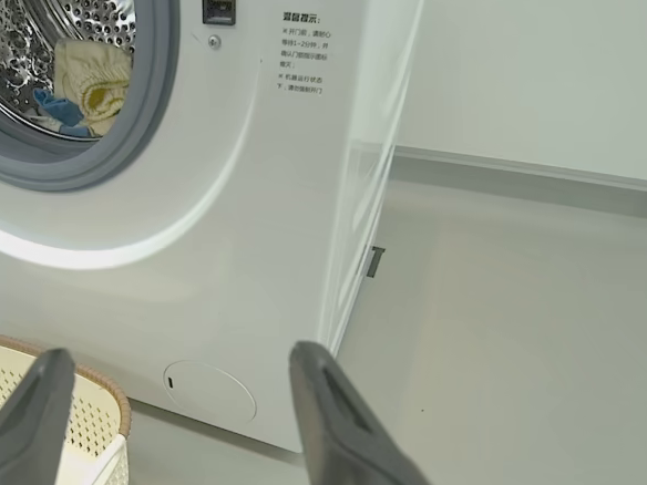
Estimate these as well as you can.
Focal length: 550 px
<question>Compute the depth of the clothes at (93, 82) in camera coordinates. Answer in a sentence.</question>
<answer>The depth of the clothes at (93, 82) is 56.8 centimeters.</answer>
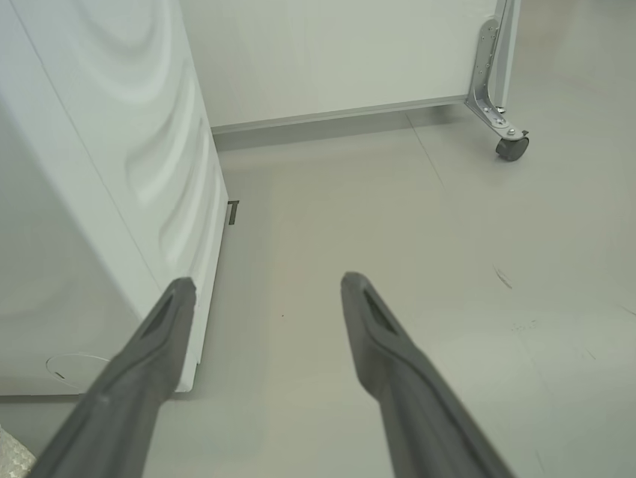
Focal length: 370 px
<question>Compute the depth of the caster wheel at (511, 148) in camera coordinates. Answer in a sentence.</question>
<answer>The depth of the caster wheel at (511, 148) is 82.6 centimeters.</answer>
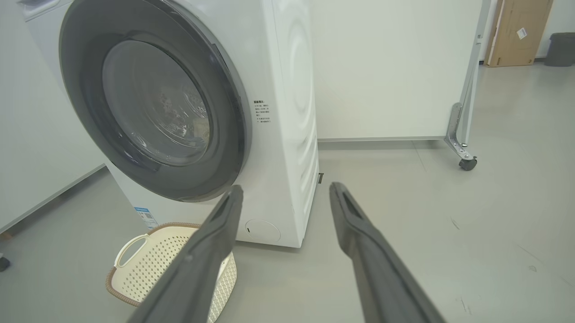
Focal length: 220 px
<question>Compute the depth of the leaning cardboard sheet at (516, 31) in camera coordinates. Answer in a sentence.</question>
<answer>The depth of the leaning cardboard sheet at (516, 31) is 201.2 centimeters.</answer>
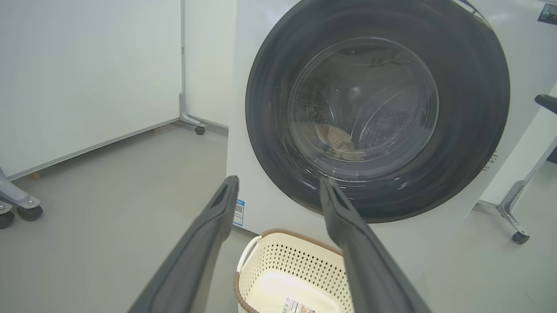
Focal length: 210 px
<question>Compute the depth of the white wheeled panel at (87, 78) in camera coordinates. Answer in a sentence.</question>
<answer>The depth of the white wheeled panel at (87, 78) is 84.3 centimeters.</answer>
